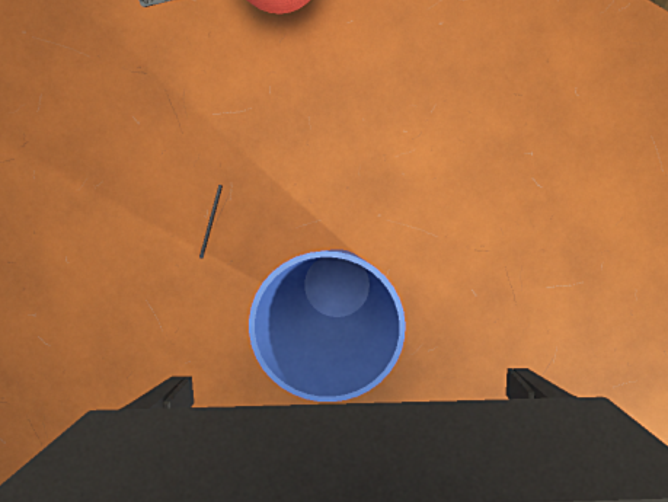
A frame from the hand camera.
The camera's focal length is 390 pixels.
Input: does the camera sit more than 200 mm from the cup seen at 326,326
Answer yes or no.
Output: yes
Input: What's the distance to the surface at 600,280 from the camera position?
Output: 305 mm
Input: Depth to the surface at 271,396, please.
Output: 334 mm
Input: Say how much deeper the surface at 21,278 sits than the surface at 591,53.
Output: 48 mm
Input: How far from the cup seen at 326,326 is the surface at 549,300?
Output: 185 mm
